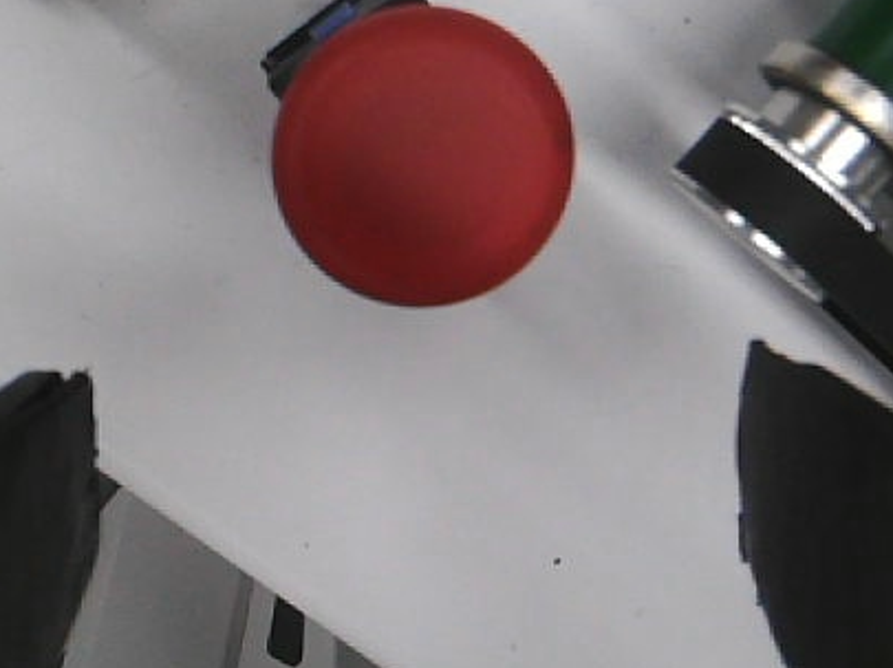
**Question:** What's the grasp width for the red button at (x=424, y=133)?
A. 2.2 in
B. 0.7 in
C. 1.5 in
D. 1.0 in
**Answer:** C. 1.5 in

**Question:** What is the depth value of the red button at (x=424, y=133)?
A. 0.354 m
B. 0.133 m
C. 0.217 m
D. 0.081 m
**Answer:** B. 0.133 m

